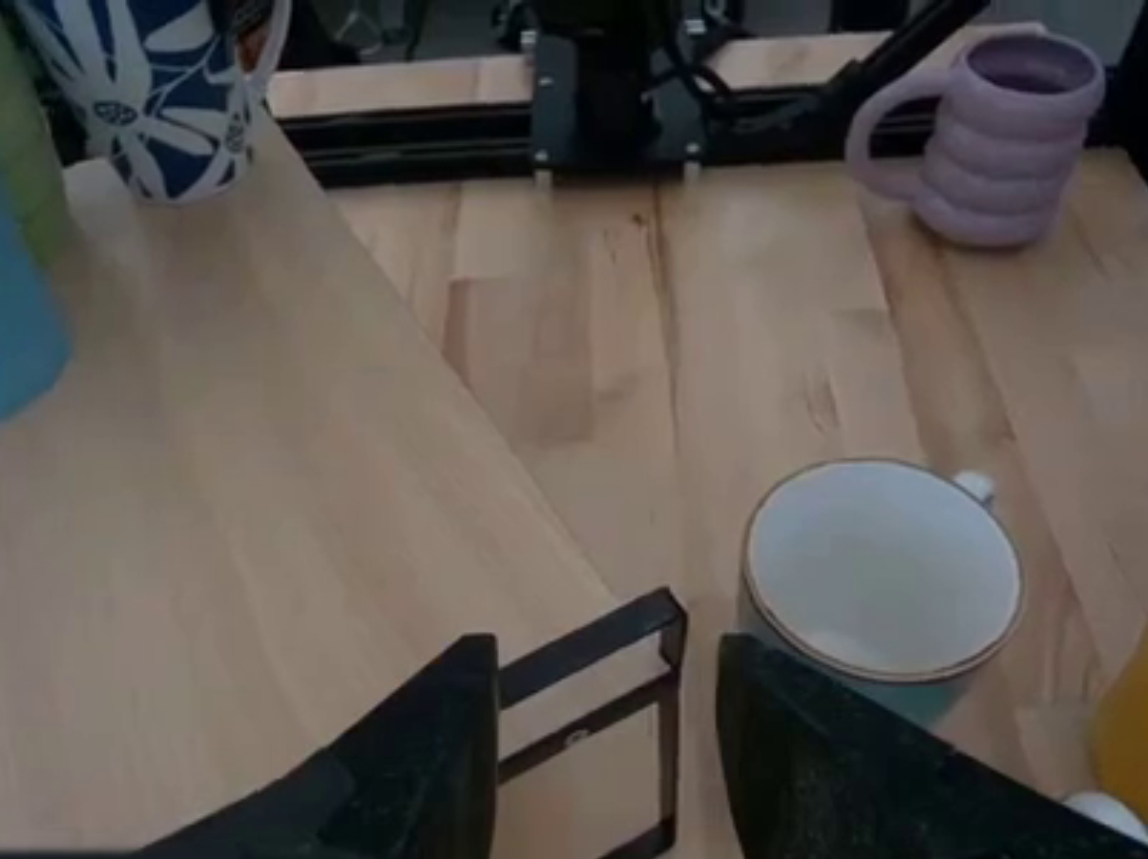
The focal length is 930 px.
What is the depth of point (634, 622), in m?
0.24
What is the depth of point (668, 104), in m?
0.68
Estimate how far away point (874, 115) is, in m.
0.56
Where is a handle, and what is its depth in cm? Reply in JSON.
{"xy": [923, 84], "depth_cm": 55.1}
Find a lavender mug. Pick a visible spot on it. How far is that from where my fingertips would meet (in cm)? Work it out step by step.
Where the fingertips would meet: at (625, 686), depth ≈ 11.0 cm
Lavender mug: at (1020, 90), depth ≈ 55.5 cm
Forward = object depth − fingertip depth = 55.5 − 11.0 = 44.5 cm
Right of the fingertips ≈ 28.1 cm
Down from the fingertips ≈ -28.1 cm
Straight-line distance = √(forward² + right² + down²) = √(44.5² + 28.1² + (-28.1)²) = 59.7 cm
